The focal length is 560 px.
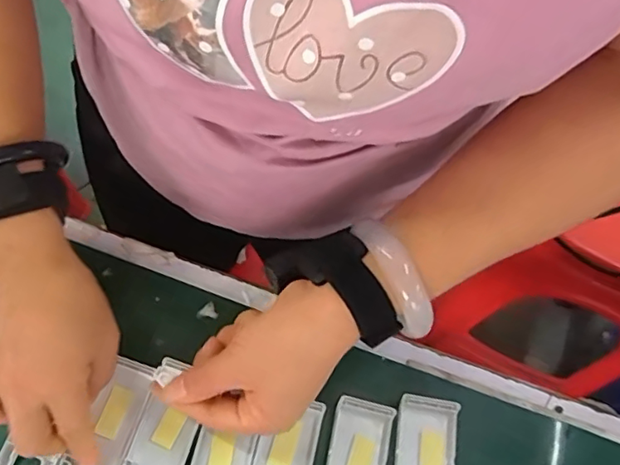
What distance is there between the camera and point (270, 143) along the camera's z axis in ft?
1.057

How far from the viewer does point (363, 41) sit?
21.4cm

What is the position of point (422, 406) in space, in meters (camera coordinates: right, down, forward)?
(0.077, 0.123, 0.397)

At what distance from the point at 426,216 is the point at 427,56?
0.108 meters

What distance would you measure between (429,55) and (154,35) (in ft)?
0.356

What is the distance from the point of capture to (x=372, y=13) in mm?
206

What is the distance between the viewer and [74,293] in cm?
30.6

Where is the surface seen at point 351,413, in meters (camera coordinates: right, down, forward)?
(0.027, 0.128, 0.388)

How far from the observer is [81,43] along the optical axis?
0.388m

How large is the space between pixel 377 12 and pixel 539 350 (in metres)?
1.274

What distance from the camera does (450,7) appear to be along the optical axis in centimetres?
20.4

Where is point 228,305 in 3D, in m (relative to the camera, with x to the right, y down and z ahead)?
(-0.063, 0.056, 0.414)

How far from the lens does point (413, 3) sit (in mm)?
202

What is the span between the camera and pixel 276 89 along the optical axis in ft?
0.786

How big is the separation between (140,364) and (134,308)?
0.150 ft

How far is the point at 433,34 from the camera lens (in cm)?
21.2

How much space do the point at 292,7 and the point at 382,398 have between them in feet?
0.901

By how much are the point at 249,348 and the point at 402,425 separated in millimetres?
148
